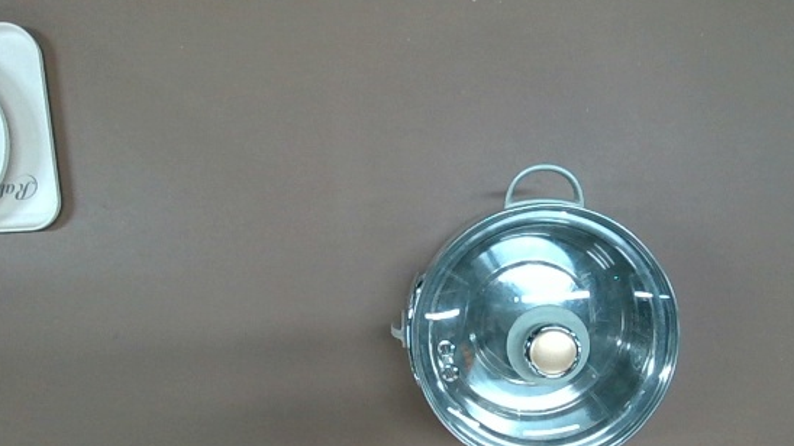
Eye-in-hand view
1. Give your best guess for how wide the pot is.
242 mm
2. How much distance separates the camera from the pot?
464 mm
